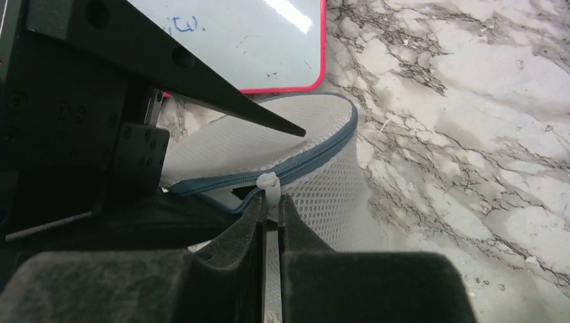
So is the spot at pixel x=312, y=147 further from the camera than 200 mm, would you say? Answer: no
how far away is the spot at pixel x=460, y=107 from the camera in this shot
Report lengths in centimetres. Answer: around 32.8 cm
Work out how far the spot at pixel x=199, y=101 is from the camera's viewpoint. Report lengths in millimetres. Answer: around 122 mm
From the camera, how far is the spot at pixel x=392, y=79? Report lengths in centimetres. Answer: around 36.7 cm
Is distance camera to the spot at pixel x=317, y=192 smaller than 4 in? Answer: no
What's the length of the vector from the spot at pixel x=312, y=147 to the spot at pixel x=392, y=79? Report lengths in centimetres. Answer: around 26.0 cm
